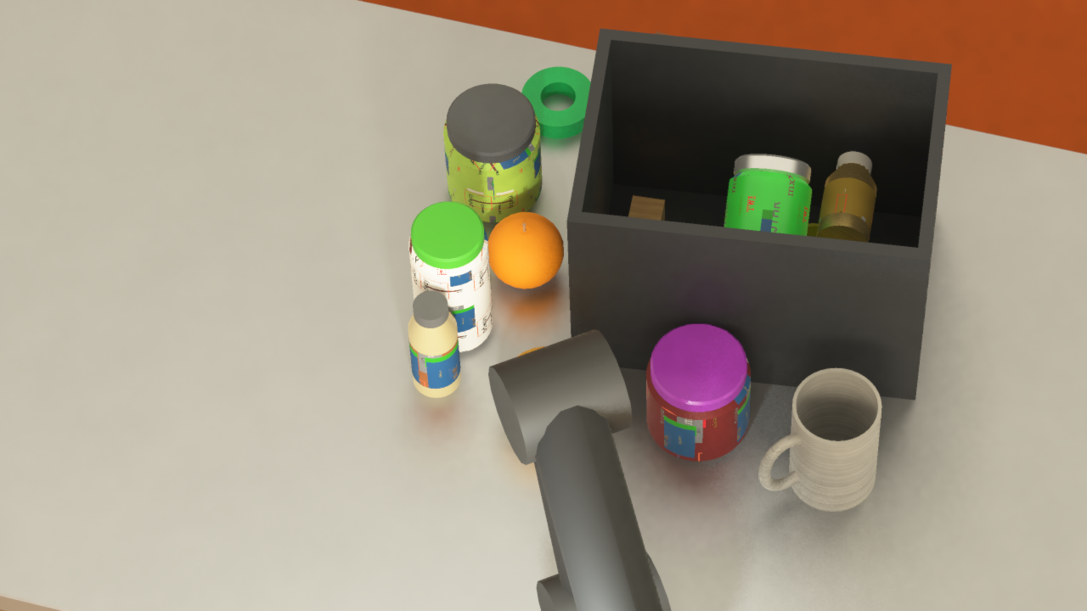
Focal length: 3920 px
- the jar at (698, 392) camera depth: 329 cm
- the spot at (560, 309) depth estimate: 345 cm
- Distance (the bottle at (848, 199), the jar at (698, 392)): 22 cm
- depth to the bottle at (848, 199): 335 cm
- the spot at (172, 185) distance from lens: 353 cm
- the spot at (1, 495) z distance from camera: 336 cm
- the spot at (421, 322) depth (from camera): 331 cm
